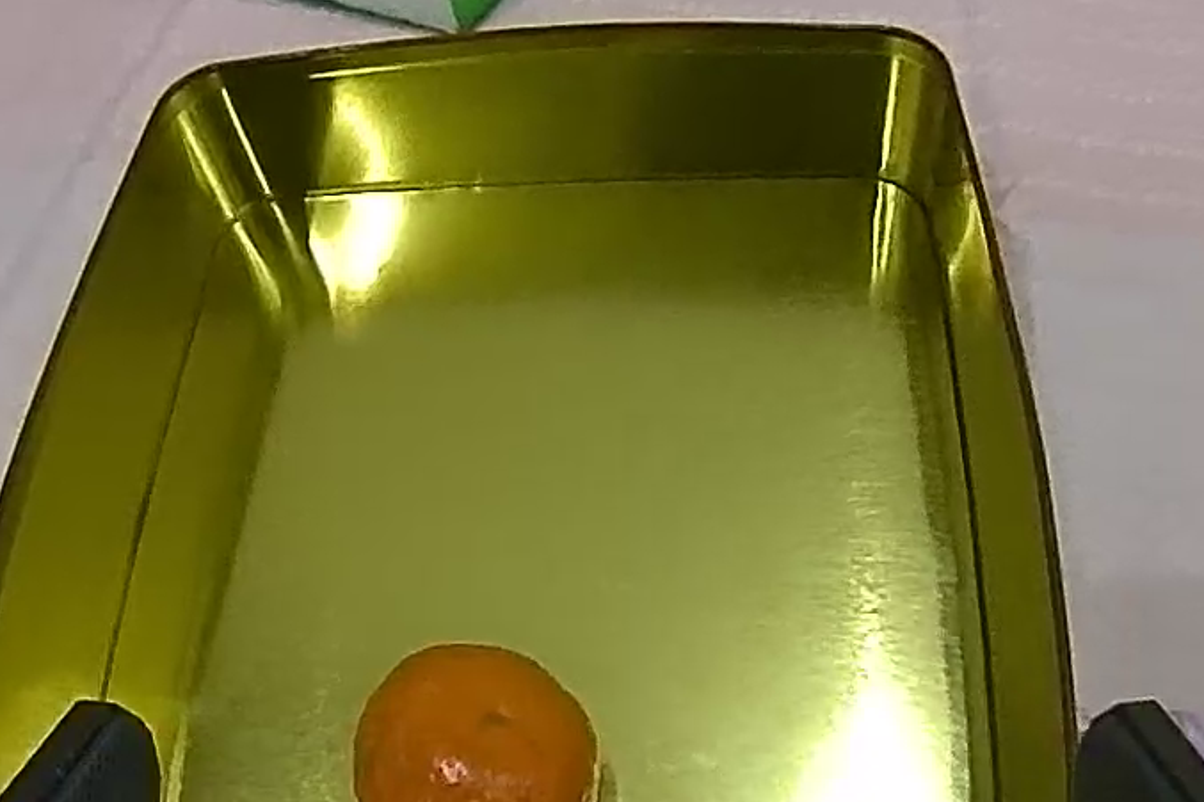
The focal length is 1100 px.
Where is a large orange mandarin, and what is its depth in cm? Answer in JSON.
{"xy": [479, 761], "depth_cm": 16.0}
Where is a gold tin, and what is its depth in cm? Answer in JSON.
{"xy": [618, 352], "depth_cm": 23.7}
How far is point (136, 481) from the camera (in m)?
0.218
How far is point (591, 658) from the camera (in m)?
0.201
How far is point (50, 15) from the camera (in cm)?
34.2
